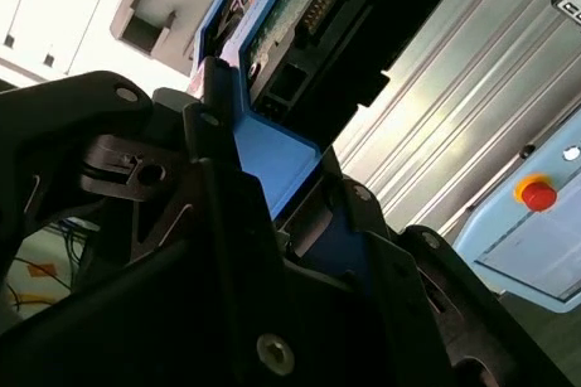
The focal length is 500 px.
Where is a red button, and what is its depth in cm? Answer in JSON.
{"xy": [540, 196], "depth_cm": 48.5}
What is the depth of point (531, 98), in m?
0.498
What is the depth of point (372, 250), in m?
0.101
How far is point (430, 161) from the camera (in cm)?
54.0
